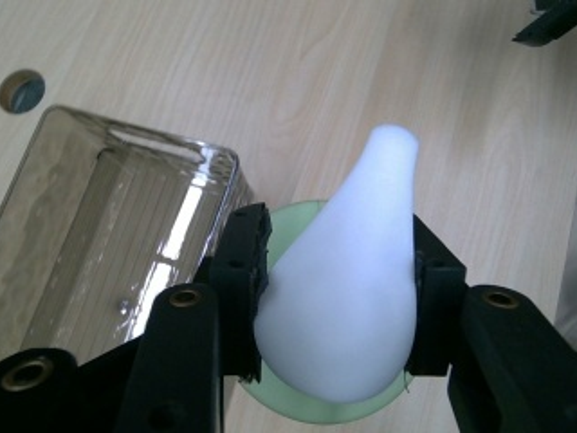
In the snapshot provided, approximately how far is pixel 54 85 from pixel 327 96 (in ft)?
0.878

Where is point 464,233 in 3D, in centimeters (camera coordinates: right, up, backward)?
(14.4, -1.4, -32.2)

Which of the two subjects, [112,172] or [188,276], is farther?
[112,172]

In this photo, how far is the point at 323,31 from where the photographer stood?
1.229ft

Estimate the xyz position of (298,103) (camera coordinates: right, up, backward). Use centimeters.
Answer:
(0.9, 10.3, -35.8)

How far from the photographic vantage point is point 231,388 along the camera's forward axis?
0.306 meters

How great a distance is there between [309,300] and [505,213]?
0.977 feet

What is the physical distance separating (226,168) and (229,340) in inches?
9.23

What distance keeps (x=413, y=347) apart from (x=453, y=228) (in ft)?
0.864

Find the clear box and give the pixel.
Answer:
(100, 244)

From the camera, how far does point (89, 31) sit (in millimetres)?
392

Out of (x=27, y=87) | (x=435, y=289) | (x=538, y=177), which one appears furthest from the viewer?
(x=27, y=87)

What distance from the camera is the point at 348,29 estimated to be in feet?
1.225

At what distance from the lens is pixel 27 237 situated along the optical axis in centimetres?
30.1

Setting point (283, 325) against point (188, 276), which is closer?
point (283, 325)

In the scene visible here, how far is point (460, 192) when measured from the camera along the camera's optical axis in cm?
33.0

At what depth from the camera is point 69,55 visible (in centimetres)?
38.8

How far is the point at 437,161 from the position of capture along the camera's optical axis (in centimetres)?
33.7
